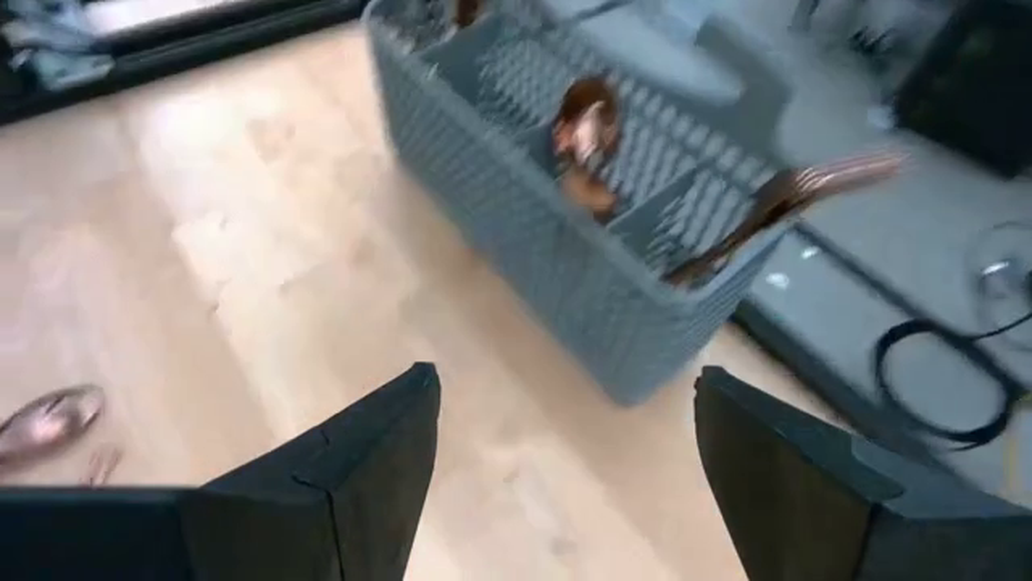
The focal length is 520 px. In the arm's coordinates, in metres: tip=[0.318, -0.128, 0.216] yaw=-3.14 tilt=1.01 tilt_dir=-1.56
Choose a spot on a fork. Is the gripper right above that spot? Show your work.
Fork: pixel (808, 184)
Where the gripper would land: (540, 572)
Offset right in the picture ≈ 0.125 m
Offset up in the picture ≈ 0.140 m
Picture right, in the arm's axes = (cos(yaw), sin(yaw)) = (cos(-3.14), sin(-3.14)) = (-1.000, -0.002)
Picture up, in the arm's axes = (-sin(yaw), cos(yaw)) = (0.002, -1.000)
Move = offset right × picture right + offset up × picture up = 0.125 × (-1.000, -0.002) + 0.140 × (0.002, -1.000) = (-0.125, -0.140) m
New position = tip + move = (0.318, -0.128) + (-0.125, -0.140) = (0.193, -0.268) m
Length of the move = √((-0.125)² + (-0.140)²) = 0.188 m
Lined up (within 0.02 m)? 0.188 ≥ 0.02, so no
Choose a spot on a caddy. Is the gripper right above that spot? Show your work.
Caddy: pixel (613, 257)
Where the gripper would land: (540, 572)
Offset right in the picture ≈ 0.037 m
Offset up in the picture ≈ 0.131 m
Picture right, in the arm's axes = (cos(yaw), sin(yaw)) = (cos(-3.14), sin(-3.14)) = (-1.000, -0.002)
Picture up, in the arm's axes = (-sin(yaw), cos(yaw)) = (0.002, -1.000)
Move = offset right × picture right + offset up × picture up = 0.037 × (-1.000, -0.002) + 0.131 × (0.002, -1.000) = (-0.037, -0.131) m
New position = tip + move = (0.318, -0.128) + (-0.037, -0.131) = (0.281, -0.259) m
Length of the move = √((-0.037)² + (-0.131)²) = 0.136 m
Lined up (within 0.02 m)? 0.136 ≥ 0.02, so no
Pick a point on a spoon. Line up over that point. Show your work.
Spoon: pixel (582, 131)
Where the gripper would land: (540, 572)
Offset right in the picture ≈ 0.026 m
Offset up in the picture ≈ 0.229 m
Picture right, in the arm's axes = (cos(yaw), sin(yaw)) = (cos(-3.14), sin(-3.14)) = (-1.000, -0.002)
Picture up, in the arm's axes = (-sin(yaw), cos(yaw)) = (0.002, -1.000)
Move = offset right × picture right + offset up × picture up = 0.026 × (-1.000, -0.002) + 0.229 × (0.002, -1.000) = (-0.026, -0.229) m
New position = tip + move = (0.318, -0.128) + (-0.026, -0.229) = (0.292, -0.357) m
Length of the move = √((-0.026)² + (-0.229)²) = 0.230 m
Lined up already (within 0.02 m)? 0.230 ≥ 0.02, so no
